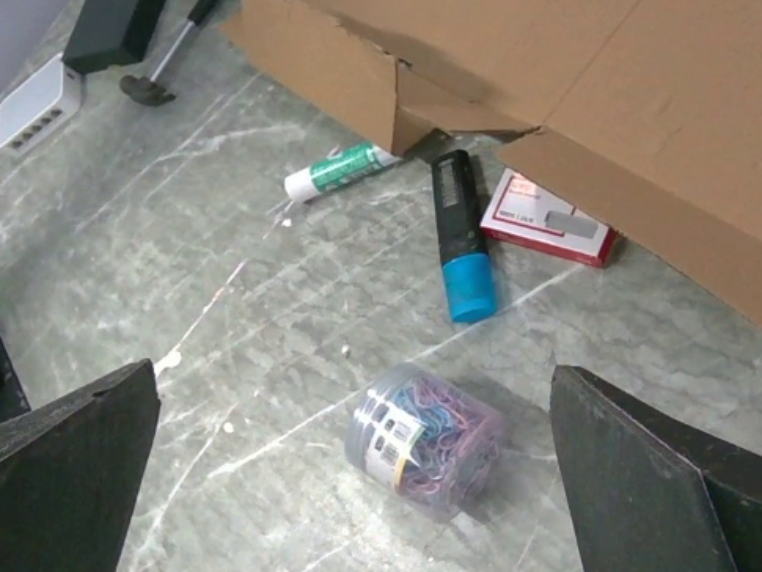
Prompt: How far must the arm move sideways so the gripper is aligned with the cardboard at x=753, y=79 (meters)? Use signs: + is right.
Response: 0.191

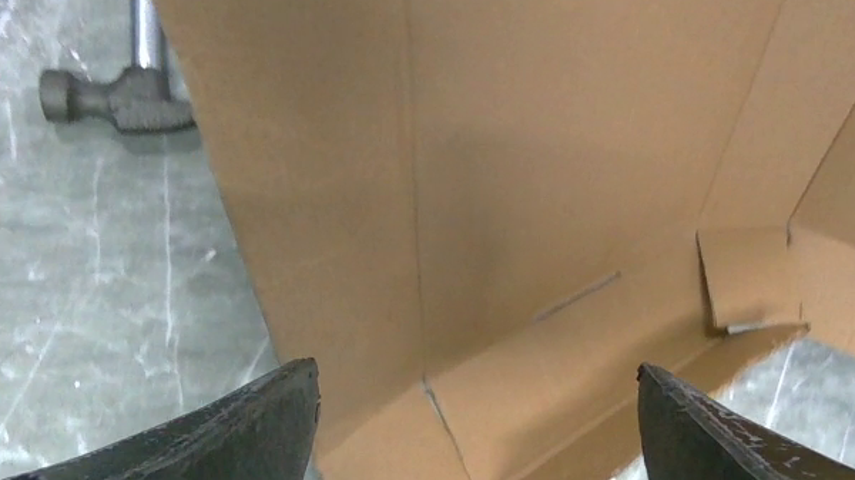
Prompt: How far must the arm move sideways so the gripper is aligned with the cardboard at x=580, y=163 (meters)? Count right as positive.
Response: 0.036

